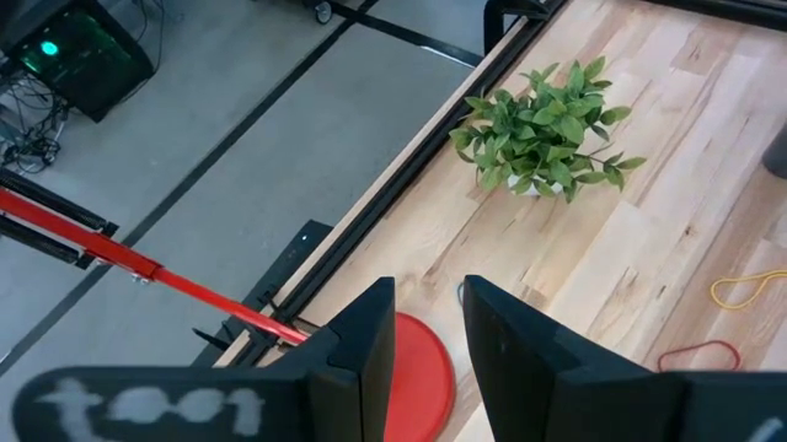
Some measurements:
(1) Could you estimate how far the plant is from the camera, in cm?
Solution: 38.6 cm
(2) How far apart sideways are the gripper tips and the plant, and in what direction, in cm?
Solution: 11.0 cm to the right
